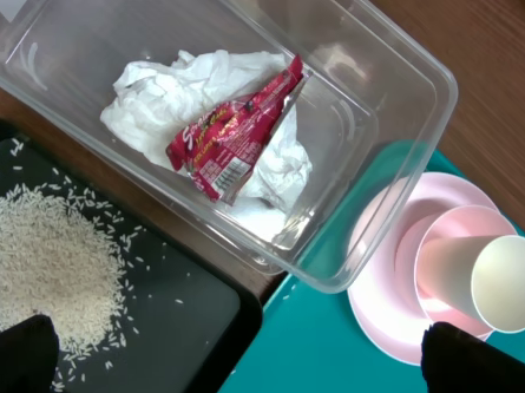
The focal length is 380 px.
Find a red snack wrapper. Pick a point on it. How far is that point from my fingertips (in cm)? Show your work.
Where the fingertips would meet: at (238, 337), depth ≈ 9.5 cm
Red snack wrapper: at (218, 145), depth ≈ 29.8 cm
Ahead = object depth - fingertip depth = 29.8 - 9.5 = 20.3 cm
Right of the fingertips ≈ -1.7 cm
Down from the fingertips ≈ -7.7 cm
Total distance = √(ahead² + right² + down²) = √(20.3² + (-1.7)² + (-7.7)²) = 21.8 cm
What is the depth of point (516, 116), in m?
0.417
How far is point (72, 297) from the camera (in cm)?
31.9
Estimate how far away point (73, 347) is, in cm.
31.9
